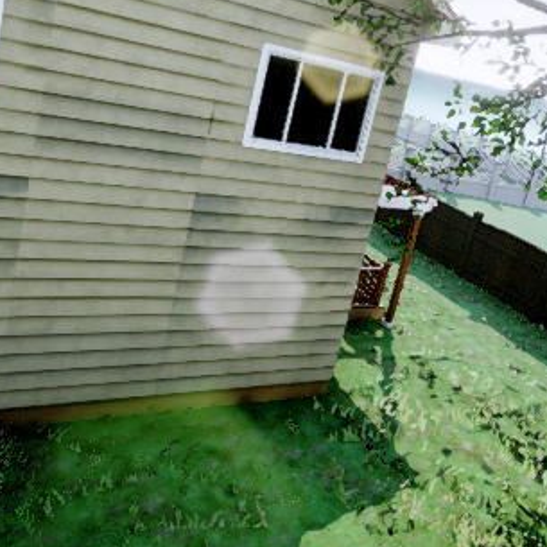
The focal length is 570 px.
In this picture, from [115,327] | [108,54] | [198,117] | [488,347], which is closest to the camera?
[108,54]

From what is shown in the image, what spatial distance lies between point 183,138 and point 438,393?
271 inches

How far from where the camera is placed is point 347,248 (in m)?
9.05

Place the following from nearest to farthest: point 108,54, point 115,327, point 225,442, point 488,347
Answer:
1. point 108,54
2. point 115,327
3. point 225,442
4. point 488,347

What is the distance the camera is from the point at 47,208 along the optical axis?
688cm

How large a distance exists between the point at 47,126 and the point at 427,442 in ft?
23.9

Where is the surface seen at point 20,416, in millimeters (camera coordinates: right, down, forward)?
(-3192, 1720, 7963)

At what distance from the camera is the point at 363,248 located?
30.2 feet

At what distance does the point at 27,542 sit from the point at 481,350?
32.1 ft

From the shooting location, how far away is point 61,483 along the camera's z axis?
7344 millimetres

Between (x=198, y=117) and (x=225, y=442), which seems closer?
(x=198, y=117)

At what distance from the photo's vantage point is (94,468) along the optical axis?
7646 millimetres

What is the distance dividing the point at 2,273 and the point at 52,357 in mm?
1347

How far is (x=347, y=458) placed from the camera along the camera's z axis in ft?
29.0

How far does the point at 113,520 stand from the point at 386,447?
4.11 m

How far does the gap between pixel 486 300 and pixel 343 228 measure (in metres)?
9.10

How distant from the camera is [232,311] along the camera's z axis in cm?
863

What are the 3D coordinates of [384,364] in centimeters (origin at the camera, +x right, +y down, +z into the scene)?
(219, 167, 1161)

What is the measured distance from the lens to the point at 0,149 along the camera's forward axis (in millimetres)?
6367

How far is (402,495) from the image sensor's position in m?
8.36

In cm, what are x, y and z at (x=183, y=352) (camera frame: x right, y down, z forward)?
(-125, 103, 858)

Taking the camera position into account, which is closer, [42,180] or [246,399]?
[42,180]
